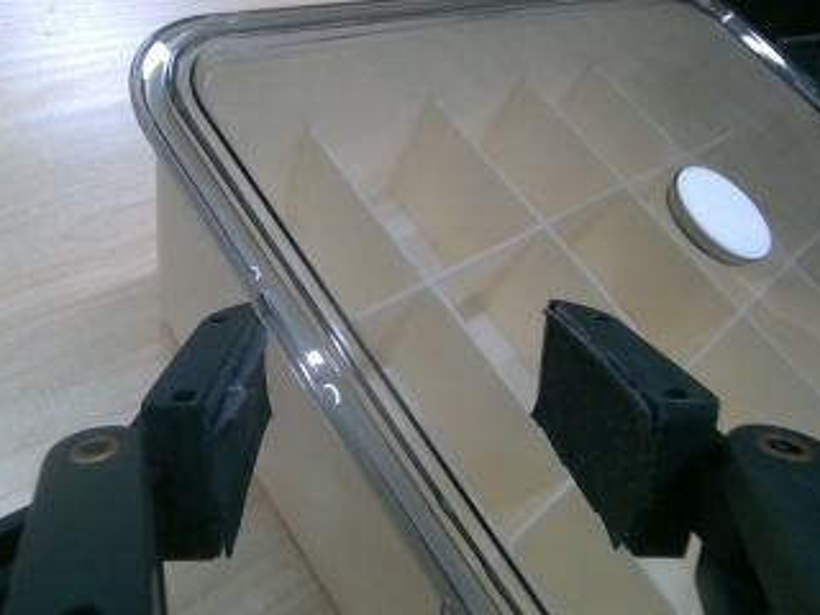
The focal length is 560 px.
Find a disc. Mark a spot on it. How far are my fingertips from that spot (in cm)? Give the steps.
Where the fingertips would meet: at (398, 344), depth: about 11.4 cm
Disc: at (721, 216), depth: about 17.0 cm
Ahead = object depth - fingertip depth = 17.0 - 11.4 = 5.6 cm
Right of the fingertips: about 10.4 cm
Down from the fingertips: about -3.6 cm
Distance = sqrt(ahead^2 + right^2 + down^2) = sqrt(5.6^2 + 10.4^2 + (-3.6)^2) = 12.3 cm
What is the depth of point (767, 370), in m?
0.199
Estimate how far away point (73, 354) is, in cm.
16.3
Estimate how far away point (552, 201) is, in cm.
24.0
